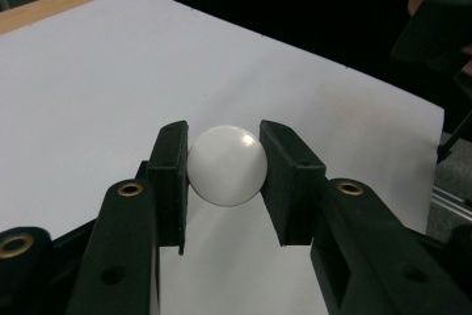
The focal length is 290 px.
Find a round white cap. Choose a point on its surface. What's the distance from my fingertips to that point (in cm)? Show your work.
Where the fingertips would meet: pixel (230, 162), depth ~ 11.2 cm
Round white cap: pixel (227, 163), depth ~ 8.3 cm
Forward = object depth - fingertip depth = 8.3 - 11.2 = -2.9 cm
Right of the fingertips ~ -0.3 cm
Down from the fingertips ~ 0.0 cm
Distance = sqrt(forward**2 + right**2 + down**2) = sqrt((-2.9)**2 + (-0.3)**2 + 0.0**2) = 2.9 cm
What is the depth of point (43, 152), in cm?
24.6
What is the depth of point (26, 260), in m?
0.049
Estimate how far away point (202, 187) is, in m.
0.085
